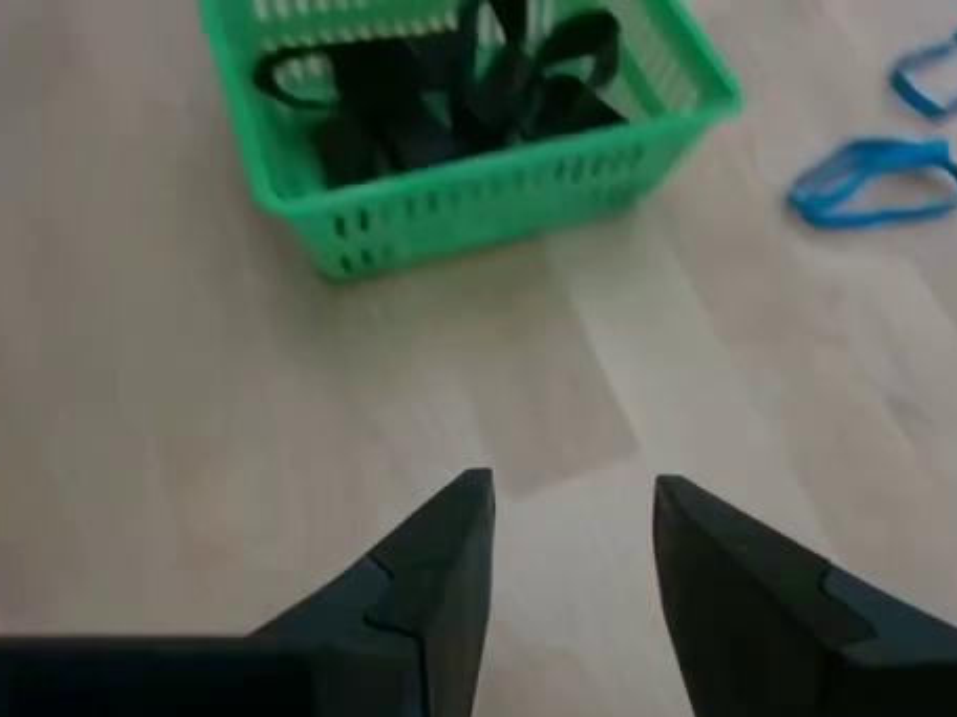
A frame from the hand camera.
Give me the in-plane correction for aiming the gripper at the green basket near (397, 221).
1. 4.6 cm left, 2.9 cm down 2. 4.6 cm right, 2.9 cm down 3. 4.6 cm left, 2.9 cm up 4. 4.6 cm right, 2.9 cm up
3. 4.6 cm left, 2.9 cm up
